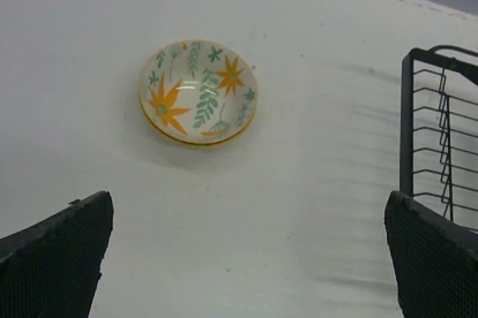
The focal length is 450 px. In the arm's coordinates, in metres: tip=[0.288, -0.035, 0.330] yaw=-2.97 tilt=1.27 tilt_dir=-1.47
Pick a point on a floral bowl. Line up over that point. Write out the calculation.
Floral bowl: pixel (198, 89)
Going straight down, the gripper lands at: (186, 309)
Gap right in the image ≈ -0.004 m
Gap up in the image ≈ 0.235 m
Image right, in the arm's axes = (cos(yaw), sin(yaw)) = (cos(-2.97), sin(-2.97)) = (-0.985, -0.171)
Image up, in the arm's axes = (-sin(yaw), cos(yaw)) = (0.171, -0.985)
Move = gap right × image right + gap up × image up = -0.004 × (-0.985, -0.171) + 0.235 × (0.171, -0.985) = (0.044, -0.231) m
Target = tip + move = (0.288, -0.035) + (0.044, -0.231) = (0.332, -0.266) m
Distance to move = √(0.044² + (-0.231)²) = 0.235 m
Lined up before the move (within 0.02 m)? 0.235 ≥ 0.02, so no
